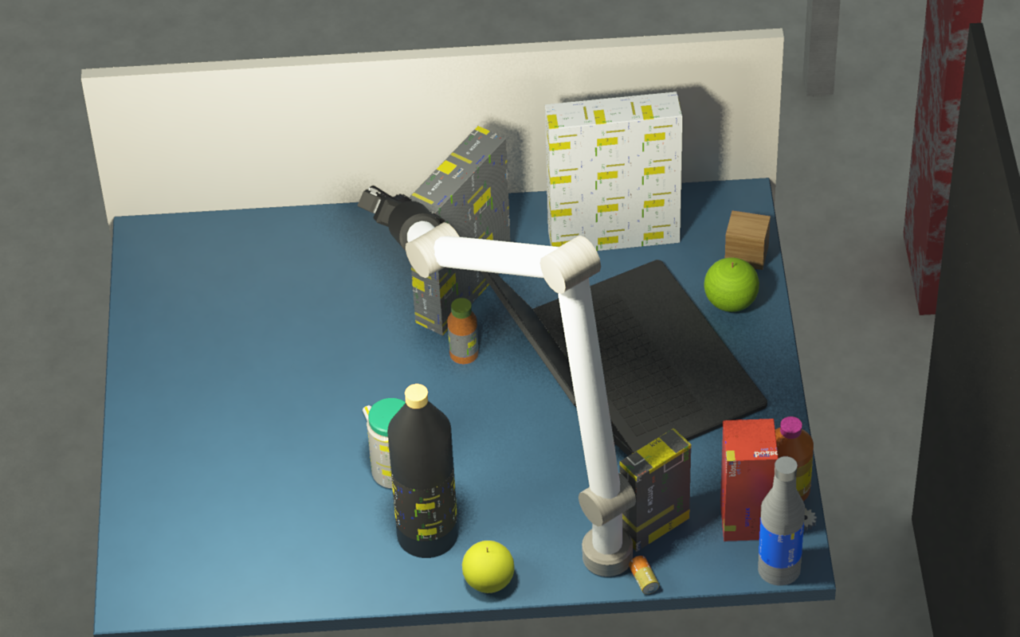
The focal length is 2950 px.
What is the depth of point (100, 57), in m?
6.292
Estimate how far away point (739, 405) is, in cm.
435.7
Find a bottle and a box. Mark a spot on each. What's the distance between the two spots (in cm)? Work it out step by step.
Bottle: at (422, 476), depth: about 406.1 cm
Box: at (746, 475), depth: about 409.3 cm
Difference across the image: about 44.8 cm
Depth difference = 409.3 - 406.1 = 3.2 cm
Total distance = sqrt(difference across the image^2 + depth difference^2) = sqrt(44.8^2 + 3.2^2) = 44.9 cm
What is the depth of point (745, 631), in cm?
523.9
